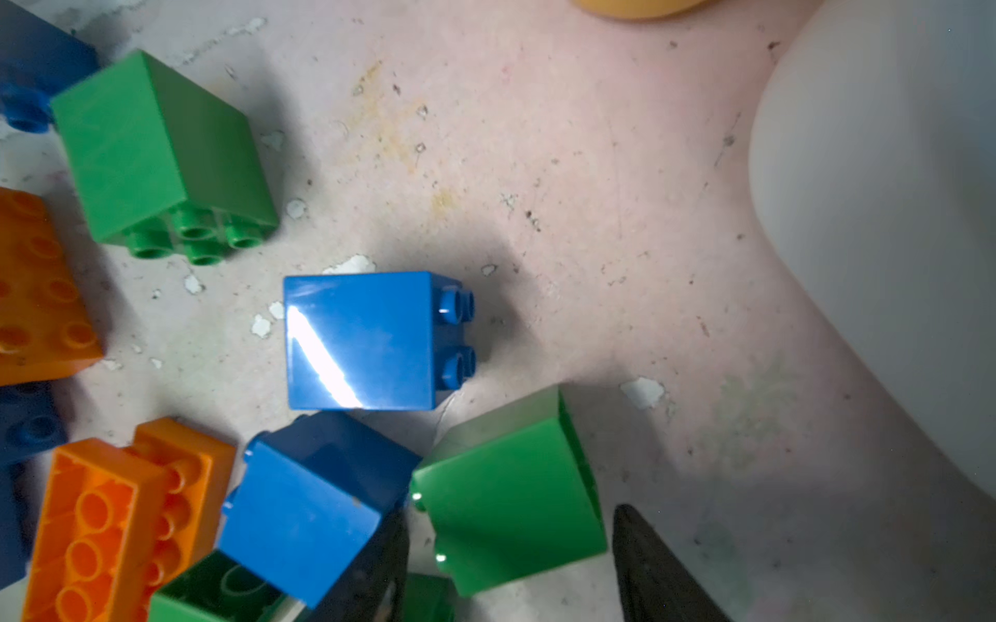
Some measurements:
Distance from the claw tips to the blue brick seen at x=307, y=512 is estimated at 5 cm.
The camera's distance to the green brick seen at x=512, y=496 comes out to 8 cm.
